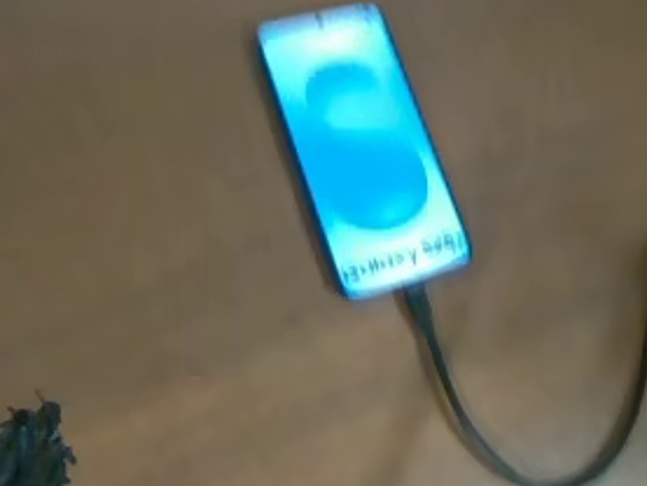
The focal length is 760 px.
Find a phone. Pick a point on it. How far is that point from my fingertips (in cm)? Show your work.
Where the fingertips would meet: at (420, 469), depth: about 9.5 cm
Phone: at (393, 234), depth: about 40.0 cm
Ahead = object depth - fingertip depth = 40.0 - 9.5 = 30.5 cm
Right of the fingertips: about -1.7 cm
Down from the fingertips: about -1.6 cm
Straight-line distance = sqrt(ahead^2 + right^2 + down^2) = sqrt(30.5^2 + (-1.7)^2 + (-1.6)^2) = 30.6 cm
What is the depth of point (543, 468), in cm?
38.9
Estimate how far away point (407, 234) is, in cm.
40.2
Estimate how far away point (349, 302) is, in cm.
38.9
